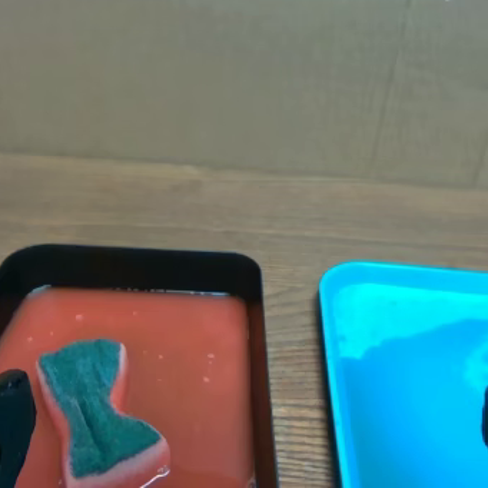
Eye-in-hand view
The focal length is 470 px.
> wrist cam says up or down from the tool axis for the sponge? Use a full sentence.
In the camera picture, the vertical way to aim at the sponge is down.
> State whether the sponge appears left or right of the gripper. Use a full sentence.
The lateral correction needed for the sponge is to the left.
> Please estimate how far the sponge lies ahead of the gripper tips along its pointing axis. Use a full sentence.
The remaining forward travel before the fingers are even with the sponge is 3.4 in.
